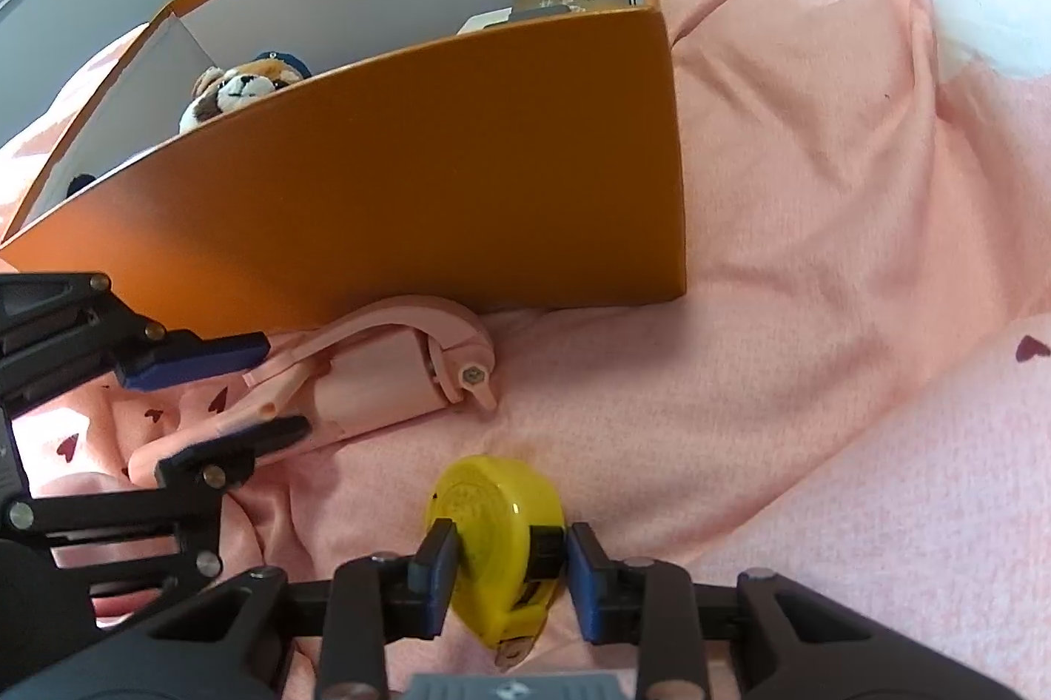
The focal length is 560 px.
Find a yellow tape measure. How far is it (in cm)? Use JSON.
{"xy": [505, 509], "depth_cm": 13.5}
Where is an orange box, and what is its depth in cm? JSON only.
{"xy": [492, 169], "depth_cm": 13.7}
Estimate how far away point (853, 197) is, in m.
0.165
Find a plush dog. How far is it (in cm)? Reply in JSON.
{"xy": [220, 92], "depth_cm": 19.2}
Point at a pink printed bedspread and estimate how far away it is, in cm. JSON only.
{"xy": [870, 402], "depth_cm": 13.9}
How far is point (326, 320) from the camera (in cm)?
20.1
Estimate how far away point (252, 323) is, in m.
0.201
